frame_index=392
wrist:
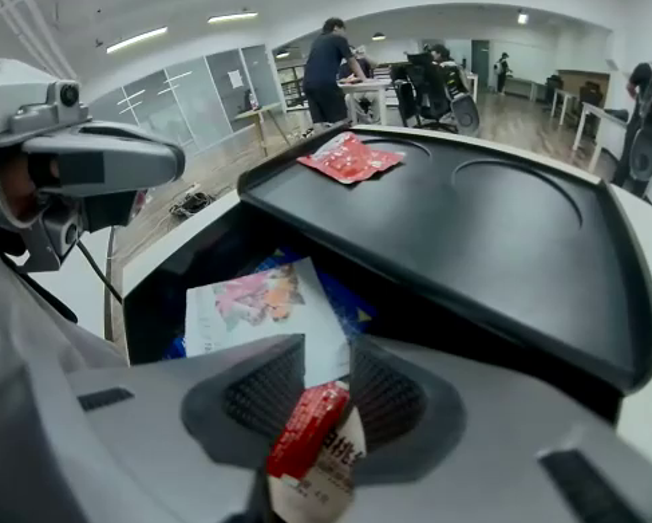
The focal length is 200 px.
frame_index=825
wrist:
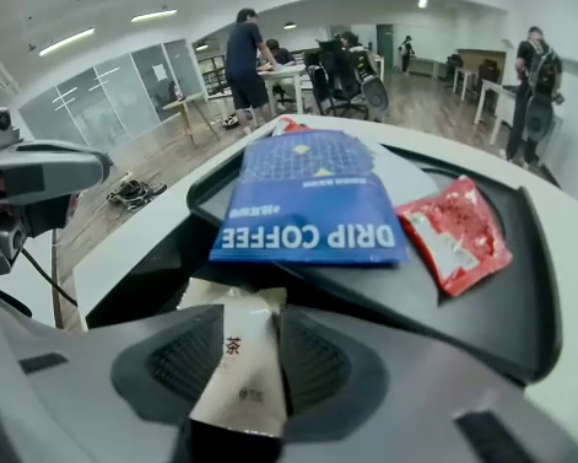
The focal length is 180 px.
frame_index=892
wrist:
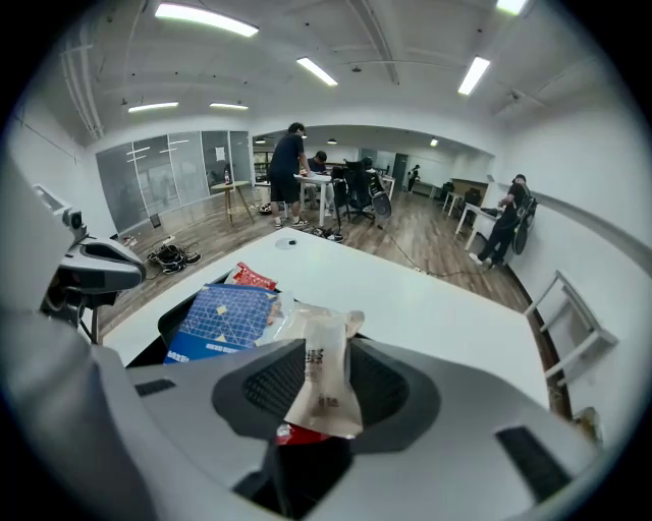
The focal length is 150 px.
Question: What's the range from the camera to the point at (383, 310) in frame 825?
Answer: The camera sees the point at (383, 310) in frame 825 at a depth of 7.7 cm.

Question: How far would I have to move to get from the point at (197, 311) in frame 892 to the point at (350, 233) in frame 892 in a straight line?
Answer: A straight line from the point at (197, 311) in frame 892 to the point at (350, 233) in frame 892 would be 232.9 cm long.

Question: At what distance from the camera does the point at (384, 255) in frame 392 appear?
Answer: The camera sees the point at (384, 255) in frame 392 at a depth of 8.0 cm.

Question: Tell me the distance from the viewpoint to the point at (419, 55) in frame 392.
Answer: Looking through the camera, the point at (419, 55) in frame 392 is about 133.5 cm away.

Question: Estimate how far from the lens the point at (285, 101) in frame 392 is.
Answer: The camera is separated from the point at (285, 101) in frame 392 by 427.8 cm.

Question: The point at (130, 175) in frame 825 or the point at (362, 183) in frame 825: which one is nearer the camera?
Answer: For the point at (130, 175) in frame 825 versus the point at (362, 183) in frame 825, closer to the camera is the point at (362, 183) in frame 825.

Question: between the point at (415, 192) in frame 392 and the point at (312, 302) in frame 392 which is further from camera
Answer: When the point at (415, 192) in frame 392 and the point at (312, 302) in frame 392 are compared by camera distance, the farther is the point at (312, 302) in frame 392.

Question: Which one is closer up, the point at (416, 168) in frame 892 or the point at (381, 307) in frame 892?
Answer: Of the point at (416, 168) in frame 892 and the point at (381, 307) in frame 892, the camera is closer to the point at (381, 307) in frame 892.

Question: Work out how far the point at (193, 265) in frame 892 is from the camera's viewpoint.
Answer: The point at (193, 265) in frame 892 lies at roughly 147.5 cm from the camera.

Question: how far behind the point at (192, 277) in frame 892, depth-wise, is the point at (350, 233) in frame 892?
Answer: Depth-wise, the point at (350, 233) in frame 892 exceeds the point at (192, 277) in frame 892 by 206.0 cm.

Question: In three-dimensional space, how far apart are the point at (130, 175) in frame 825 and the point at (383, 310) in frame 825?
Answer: The vector from the point at (130, 175) in frame 825 to the point at (383, 310) in frame 825 has a length of 315.9 cm.

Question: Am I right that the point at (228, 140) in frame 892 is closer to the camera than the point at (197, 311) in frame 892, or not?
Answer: No

